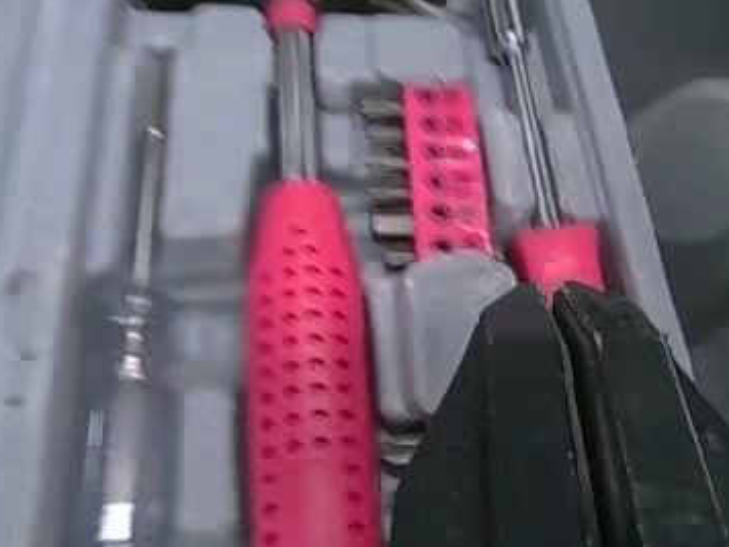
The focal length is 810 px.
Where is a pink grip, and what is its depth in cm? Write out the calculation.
Location: (312, 470)
Opposite edges: (246, 451), (375, 449)
Size in pixels = sqrt((375 - 246)^2 + (451 - 449)^2) = 129 px
True size ≈ 2.0 cm
Depth = focal length * true size / size in pixels = 810 * 2.0 / 129 = 12.6 cm
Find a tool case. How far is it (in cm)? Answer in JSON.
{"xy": [31, 107], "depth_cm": 15.0}
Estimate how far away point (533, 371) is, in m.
0.071
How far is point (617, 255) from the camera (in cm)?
15.4
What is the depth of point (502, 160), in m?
0.166
